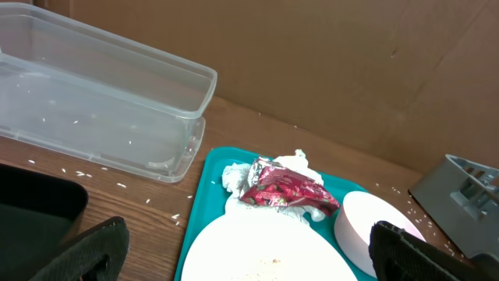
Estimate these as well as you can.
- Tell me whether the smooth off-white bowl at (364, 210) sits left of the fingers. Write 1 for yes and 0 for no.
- 0
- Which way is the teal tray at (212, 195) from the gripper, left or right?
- Left.
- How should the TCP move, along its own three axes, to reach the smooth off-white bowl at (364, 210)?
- 151 mm to the right / 158 mm down / 190 mm forward.
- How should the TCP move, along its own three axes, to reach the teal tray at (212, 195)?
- 50 mm to the left / 137 mm down / 196 mm forward.
